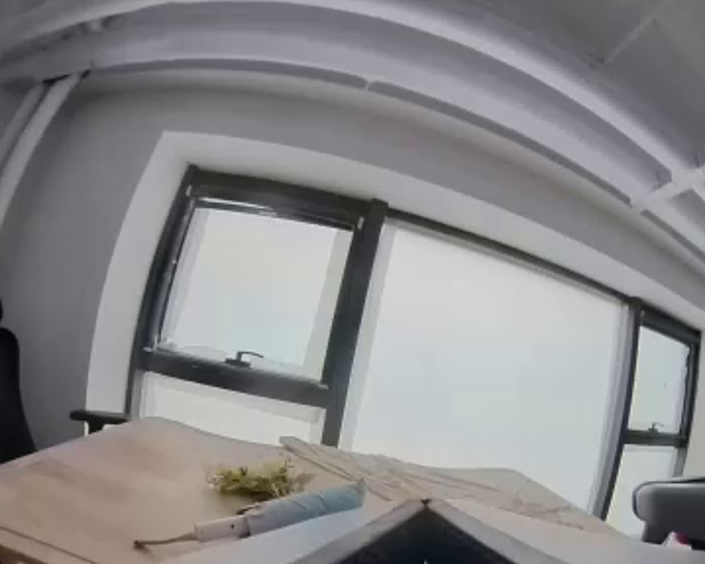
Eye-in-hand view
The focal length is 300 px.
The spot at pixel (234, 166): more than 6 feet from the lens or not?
no
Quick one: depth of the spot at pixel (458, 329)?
4.5 feet
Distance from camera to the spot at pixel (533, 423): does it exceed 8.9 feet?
no
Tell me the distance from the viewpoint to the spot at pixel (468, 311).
4.6 feet
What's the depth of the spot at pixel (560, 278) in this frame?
4.7 feet
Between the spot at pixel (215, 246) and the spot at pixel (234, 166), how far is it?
1.2 feet
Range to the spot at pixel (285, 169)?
4.4 feet
